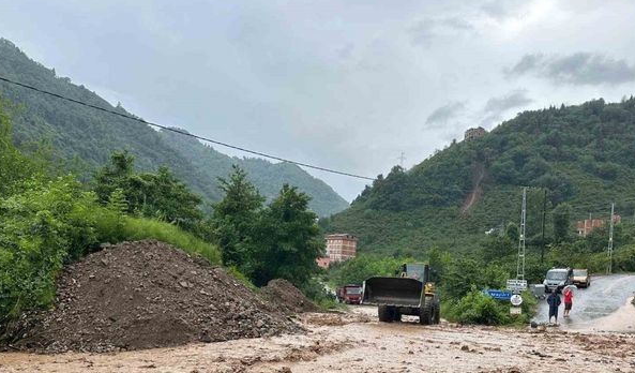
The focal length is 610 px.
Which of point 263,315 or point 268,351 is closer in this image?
point 268,351

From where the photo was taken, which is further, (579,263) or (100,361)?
(579,263)

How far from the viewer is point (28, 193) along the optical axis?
15.0 meters

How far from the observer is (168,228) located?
20.0m

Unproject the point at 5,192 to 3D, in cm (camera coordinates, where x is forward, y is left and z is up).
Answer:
(1930, 991, -19)

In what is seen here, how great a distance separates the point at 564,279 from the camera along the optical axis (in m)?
42.3

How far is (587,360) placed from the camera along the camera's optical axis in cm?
1365

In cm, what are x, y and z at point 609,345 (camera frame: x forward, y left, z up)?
(1793, -857, -467)

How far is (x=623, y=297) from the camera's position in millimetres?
37477

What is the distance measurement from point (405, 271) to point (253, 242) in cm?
1349

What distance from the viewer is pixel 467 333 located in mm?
20606

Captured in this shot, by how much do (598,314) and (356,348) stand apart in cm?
2101

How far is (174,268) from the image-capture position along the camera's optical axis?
16152 millimetres

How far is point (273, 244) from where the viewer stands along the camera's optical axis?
35409 mm

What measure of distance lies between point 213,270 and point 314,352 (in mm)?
6066

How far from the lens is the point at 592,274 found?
59662 millimetres

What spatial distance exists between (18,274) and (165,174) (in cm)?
2121

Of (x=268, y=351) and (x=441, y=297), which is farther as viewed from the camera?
(x=441, y=297)

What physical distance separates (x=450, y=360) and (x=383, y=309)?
10.2m

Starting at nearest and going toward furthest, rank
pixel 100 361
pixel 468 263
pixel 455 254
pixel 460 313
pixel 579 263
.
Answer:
pixel 100 361, pixel 460 313, pixel 468 263, pixel 579 263, pixel 455 254

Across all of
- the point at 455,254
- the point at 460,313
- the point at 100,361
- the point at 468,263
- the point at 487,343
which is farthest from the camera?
the point at 455,254

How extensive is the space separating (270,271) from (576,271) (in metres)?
24.2

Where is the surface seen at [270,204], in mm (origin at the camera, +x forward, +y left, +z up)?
(36039, 2792, -1048)
